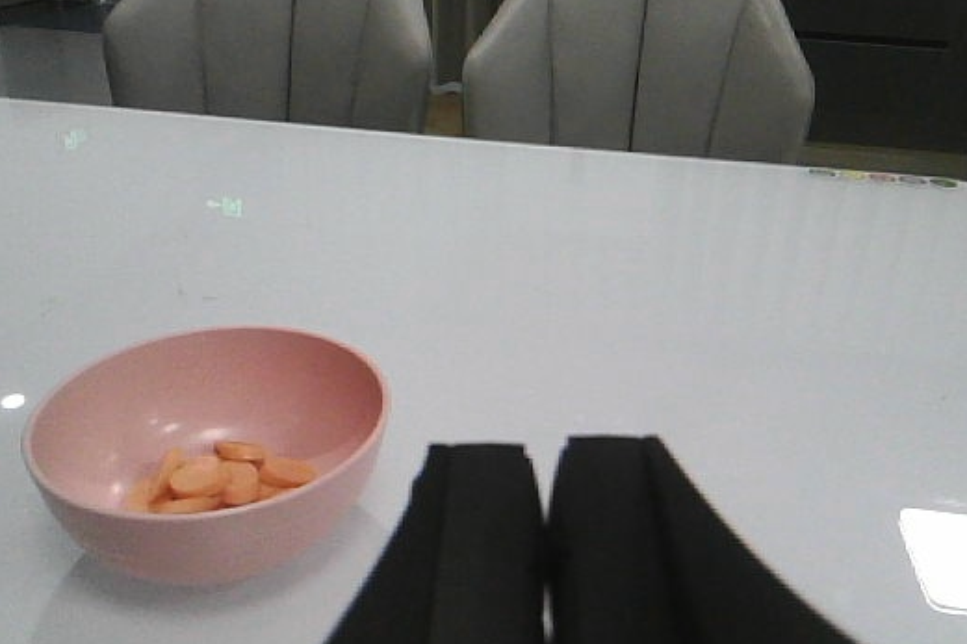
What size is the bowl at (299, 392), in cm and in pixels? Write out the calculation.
True size ≈ 12.2 cm
Edges: (25, 455), (375, 455)
Size in pixels = 375 - 25 = 350 px
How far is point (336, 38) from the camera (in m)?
1.373
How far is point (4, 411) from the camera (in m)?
0.452
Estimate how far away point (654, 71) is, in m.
1.318
